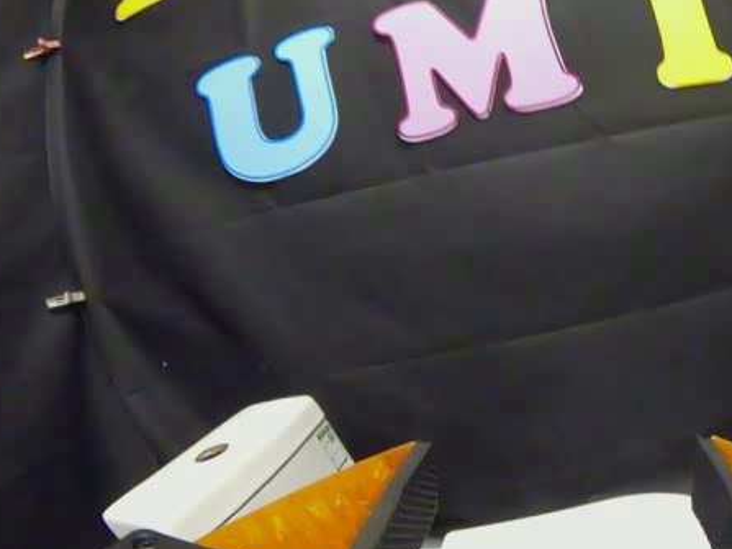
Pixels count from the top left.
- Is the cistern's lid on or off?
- On
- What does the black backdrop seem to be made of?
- It seems to be made of fabric.
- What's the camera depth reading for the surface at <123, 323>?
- 117 centimeters.
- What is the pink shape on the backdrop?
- It is a cut-out letter M.
